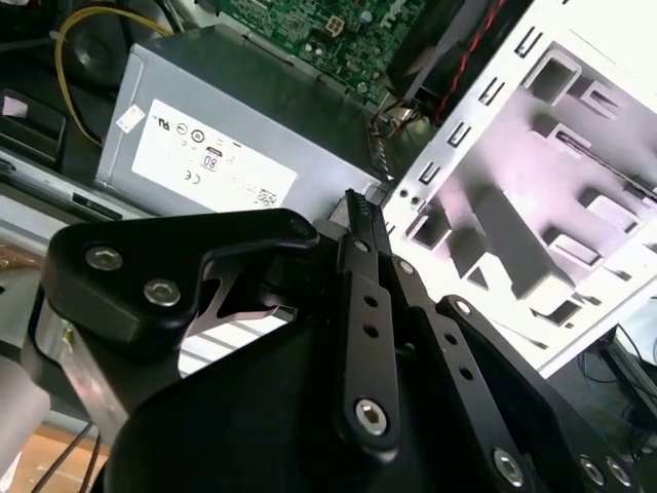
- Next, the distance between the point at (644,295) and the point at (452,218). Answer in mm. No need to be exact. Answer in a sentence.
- They're about 244mm apart.
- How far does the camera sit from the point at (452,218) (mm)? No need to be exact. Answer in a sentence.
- I'd estimate 391mm.
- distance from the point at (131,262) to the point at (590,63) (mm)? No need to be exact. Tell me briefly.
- Around 372mm, point to point.
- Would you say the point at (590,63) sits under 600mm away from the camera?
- Yes
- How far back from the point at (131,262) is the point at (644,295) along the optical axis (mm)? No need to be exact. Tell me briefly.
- Just about 360mm.
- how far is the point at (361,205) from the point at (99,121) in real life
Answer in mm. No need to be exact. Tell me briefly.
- 252mm
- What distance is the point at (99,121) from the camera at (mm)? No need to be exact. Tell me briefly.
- 308mm.
